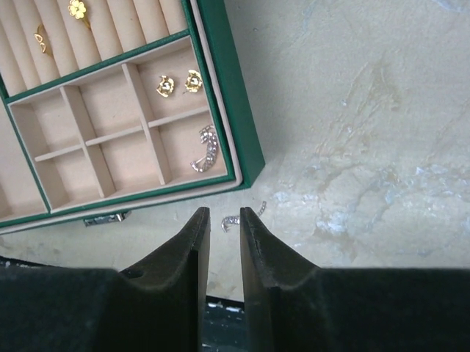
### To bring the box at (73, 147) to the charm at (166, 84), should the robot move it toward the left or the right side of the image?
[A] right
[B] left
A

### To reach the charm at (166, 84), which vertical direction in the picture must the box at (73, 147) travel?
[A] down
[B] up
B

